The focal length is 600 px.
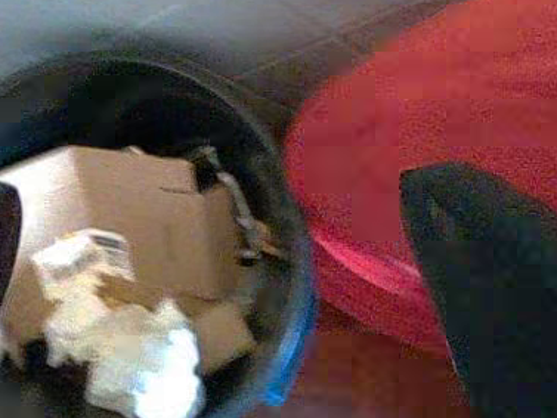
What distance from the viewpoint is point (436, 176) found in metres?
0.10

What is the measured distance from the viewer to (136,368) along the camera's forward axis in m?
0.49

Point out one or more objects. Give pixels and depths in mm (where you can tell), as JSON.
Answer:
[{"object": "bin", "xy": [287, 303]}, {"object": "brown cardboard box", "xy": [145, 214], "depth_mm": 521}]

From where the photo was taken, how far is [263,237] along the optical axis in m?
0.55

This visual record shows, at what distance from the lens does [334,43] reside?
46.0 cm

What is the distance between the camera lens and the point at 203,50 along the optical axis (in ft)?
1.55

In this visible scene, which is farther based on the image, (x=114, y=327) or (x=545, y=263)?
(x=114, y=327)

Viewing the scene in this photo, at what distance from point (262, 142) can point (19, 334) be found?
28.8 cm

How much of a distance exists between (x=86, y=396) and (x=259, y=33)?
0.33 metres

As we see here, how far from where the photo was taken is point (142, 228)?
1.731 ft

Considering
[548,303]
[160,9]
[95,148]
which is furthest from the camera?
[95,148]

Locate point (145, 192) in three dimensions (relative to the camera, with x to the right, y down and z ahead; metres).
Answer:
(-0.117, -0.014, 0.510)

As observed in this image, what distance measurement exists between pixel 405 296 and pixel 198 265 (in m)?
0.17

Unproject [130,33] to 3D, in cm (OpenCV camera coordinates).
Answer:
(-11.5, -13.7, 44.7)

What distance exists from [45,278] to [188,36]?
264 millimetres

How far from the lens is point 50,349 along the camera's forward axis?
53.8 cm

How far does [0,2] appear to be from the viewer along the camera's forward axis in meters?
0.40

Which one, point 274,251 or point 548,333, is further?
point 274,251
